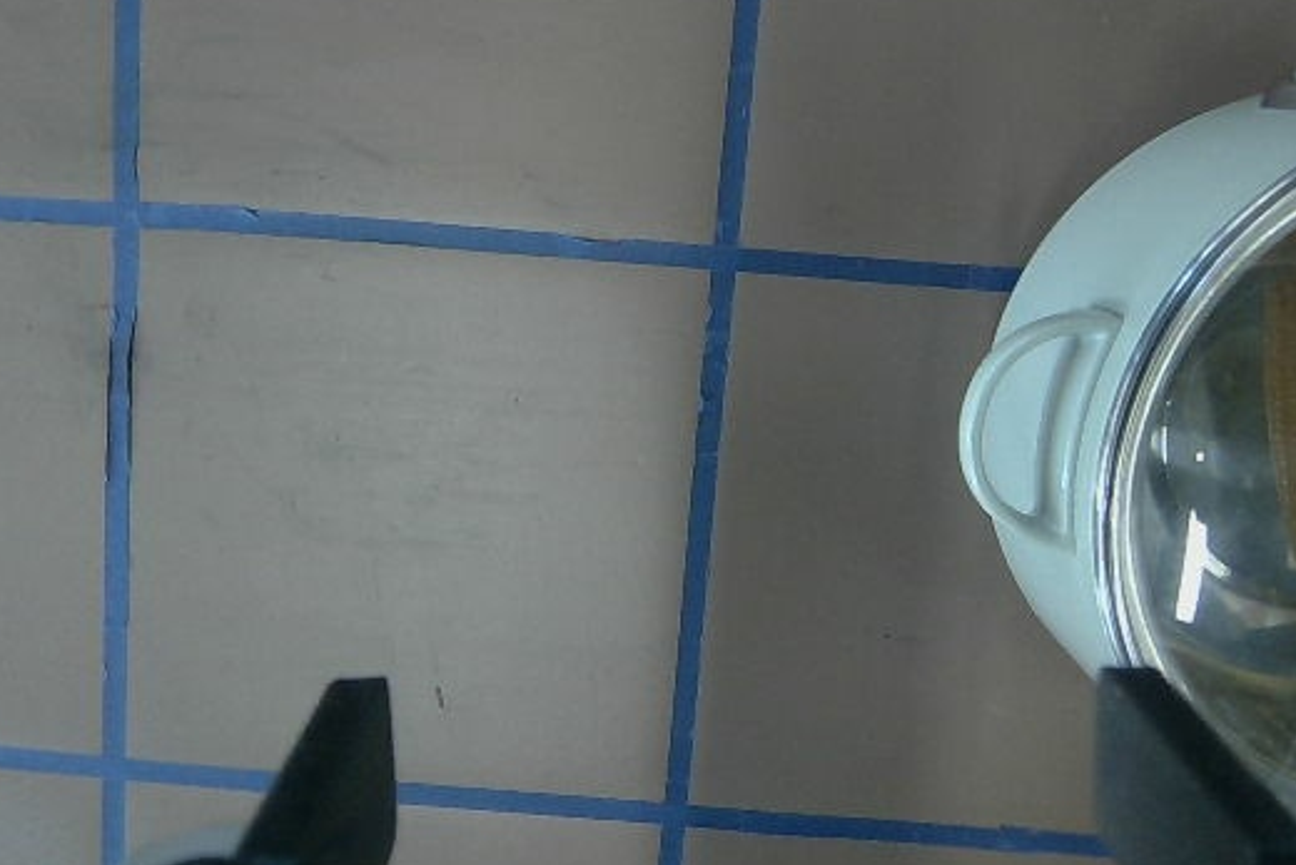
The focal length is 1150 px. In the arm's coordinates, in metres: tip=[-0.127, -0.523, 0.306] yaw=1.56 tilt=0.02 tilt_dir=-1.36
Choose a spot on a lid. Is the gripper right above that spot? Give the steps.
Lid: at (1267, 507)
Where the gripper would land: (694, 344)
Gap right in the picture: about 0.209 m
Gap up in the picture: about -0.055 m
Picture right, in the arm's axes = (cos(yaw), sin(yaw)) = (cos(1.56), sin(1.56)) = (0.011, 1.000)
Picture up, in the arm's axes = (-sin(yaw), cos(yaw)) = (-1.000, 0.011)
Move = gap right * picture right + gap up * picture up = 0.209 * (0.011, 1.000) + (-0.055) * (-1.000, 0.011) = (0.057, 0.208) m
Goal = tip + move = (-0.127, -0.523) + (0.057, 0.208) = (-0.070, -0.315) m
Distance to move = sqrt(0.057^2 + 0.208^2) = 0.216 m
Lined up (within 0.02 m)? 0.216 >= 0.02, so no
